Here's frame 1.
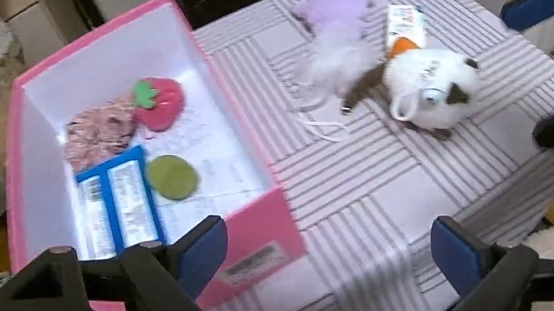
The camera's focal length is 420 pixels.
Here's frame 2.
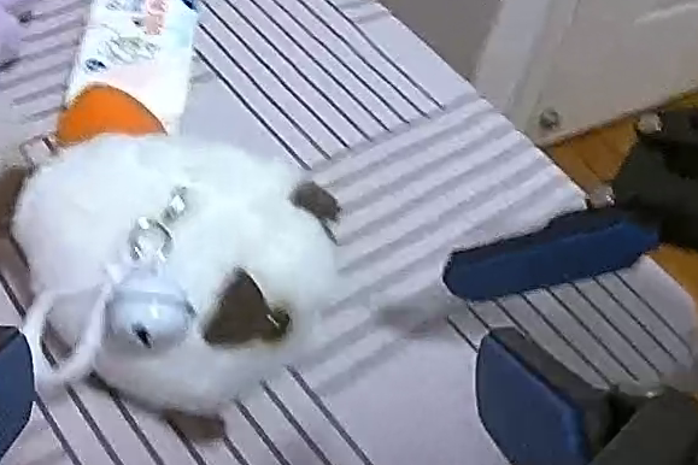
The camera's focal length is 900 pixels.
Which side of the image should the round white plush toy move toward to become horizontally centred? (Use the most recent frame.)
Right
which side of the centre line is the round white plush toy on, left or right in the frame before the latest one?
Right
